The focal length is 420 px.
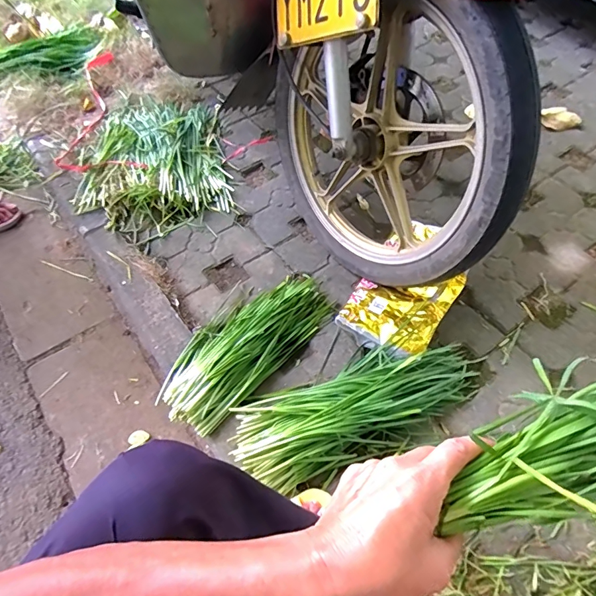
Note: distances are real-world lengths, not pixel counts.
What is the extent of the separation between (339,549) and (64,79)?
1628 millimetres

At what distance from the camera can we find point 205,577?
9.10 inches

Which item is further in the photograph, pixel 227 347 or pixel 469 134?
pixel 227 347

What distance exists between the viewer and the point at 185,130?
1.172 m

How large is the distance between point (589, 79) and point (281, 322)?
1.325 metres

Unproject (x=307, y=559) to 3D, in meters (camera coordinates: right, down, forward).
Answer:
(0.005, 0.148, 0.235)

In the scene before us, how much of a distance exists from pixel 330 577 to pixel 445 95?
1.393 m

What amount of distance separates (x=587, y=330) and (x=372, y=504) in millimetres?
815

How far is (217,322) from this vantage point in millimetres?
881

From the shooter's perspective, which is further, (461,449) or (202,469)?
(202,469)

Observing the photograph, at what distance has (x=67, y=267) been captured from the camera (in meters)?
1.070

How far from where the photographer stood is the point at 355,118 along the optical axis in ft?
2.506

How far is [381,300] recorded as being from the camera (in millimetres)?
856

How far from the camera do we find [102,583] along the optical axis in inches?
9.20

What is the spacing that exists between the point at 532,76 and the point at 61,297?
40.41 inches

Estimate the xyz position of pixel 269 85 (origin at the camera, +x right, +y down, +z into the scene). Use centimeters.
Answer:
(-6.8, -49.8, 98.3)

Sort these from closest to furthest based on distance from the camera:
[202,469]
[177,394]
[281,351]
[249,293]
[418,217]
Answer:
[202,469]
[177,394]
[281,351]
[249,293]
[418,217]

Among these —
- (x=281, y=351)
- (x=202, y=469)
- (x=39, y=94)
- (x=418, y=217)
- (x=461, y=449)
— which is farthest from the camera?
(x=39, y=94)

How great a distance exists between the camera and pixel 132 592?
0.761 ft

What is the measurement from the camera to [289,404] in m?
0.751

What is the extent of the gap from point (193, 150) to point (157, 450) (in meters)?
0.971

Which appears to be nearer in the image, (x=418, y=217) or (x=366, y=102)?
(x=366, y=102)

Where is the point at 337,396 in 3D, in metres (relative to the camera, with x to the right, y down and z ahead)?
(0.070, 0.175, 0.742)
